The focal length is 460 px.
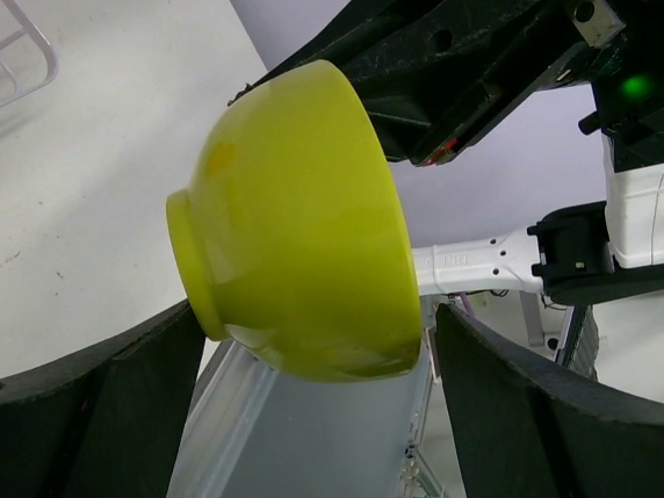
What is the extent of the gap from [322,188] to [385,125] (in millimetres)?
101

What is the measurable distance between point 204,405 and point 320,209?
449 mm

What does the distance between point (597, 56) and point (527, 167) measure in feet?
1.85

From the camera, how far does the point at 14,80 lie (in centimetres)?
38.4

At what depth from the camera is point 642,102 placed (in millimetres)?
226

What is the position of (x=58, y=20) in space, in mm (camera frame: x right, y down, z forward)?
(-257, -215, 429)

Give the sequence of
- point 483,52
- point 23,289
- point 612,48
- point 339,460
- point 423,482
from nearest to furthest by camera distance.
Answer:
1. point 483,52
2. point 612,48
3. point 23,289
4. point 339,460
5. point 423,482

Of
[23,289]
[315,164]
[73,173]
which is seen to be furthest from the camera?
[73,173]

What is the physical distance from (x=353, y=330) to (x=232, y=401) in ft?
1.52

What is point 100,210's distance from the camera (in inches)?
17.06

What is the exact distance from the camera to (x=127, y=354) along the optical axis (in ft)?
0.32

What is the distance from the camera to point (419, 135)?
19.9 cm

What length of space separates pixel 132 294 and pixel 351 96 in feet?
1.30

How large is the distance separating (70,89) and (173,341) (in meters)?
0.41

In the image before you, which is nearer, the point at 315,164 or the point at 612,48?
the point at 315,164

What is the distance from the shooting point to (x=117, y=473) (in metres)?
0.09

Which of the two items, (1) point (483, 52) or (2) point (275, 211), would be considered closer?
(2) point (275, 211)

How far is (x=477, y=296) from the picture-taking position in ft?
3.10

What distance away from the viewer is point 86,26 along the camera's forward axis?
1.487 feet

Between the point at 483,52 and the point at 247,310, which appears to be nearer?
the point at 247,310

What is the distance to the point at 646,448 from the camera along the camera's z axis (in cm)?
4.6

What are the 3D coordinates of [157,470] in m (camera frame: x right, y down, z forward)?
(-0.043, 0.055, 0.111)

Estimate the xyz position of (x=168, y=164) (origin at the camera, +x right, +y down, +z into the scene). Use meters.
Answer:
(-0.183, -0.095, 0.514)
